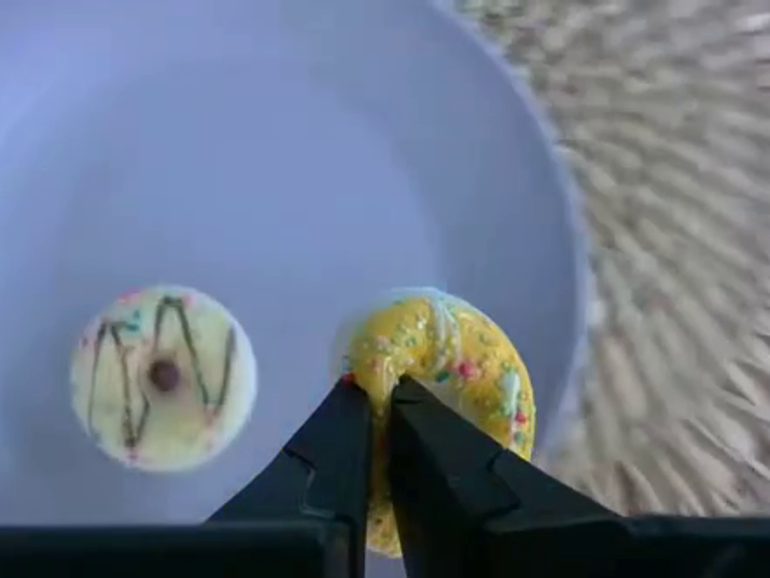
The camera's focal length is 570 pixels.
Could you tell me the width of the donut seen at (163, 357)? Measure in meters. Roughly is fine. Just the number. 0.05
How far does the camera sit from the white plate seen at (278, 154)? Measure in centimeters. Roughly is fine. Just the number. 18
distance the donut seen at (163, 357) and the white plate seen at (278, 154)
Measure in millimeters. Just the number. 76
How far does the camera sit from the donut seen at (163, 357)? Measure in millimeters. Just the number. 149
